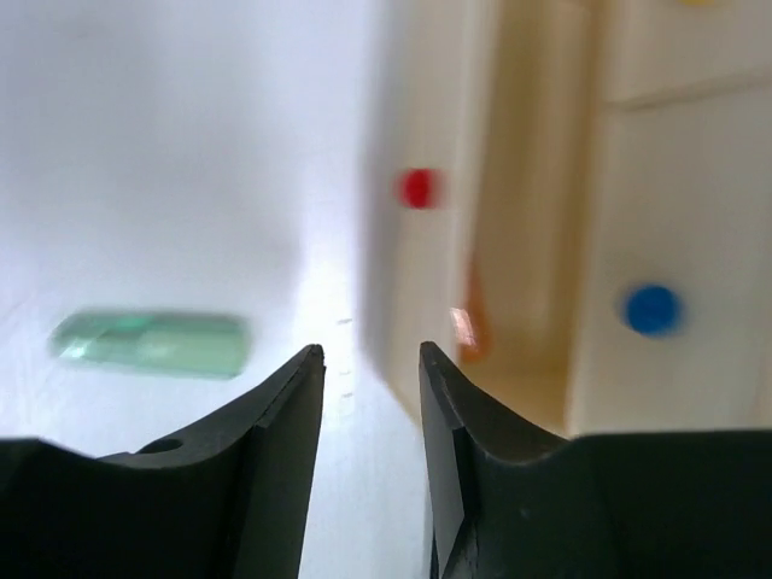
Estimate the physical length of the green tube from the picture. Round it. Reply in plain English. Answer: Roughly 3 inches at its longest.
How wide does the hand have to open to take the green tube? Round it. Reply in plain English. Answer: Approximately 1 inch.
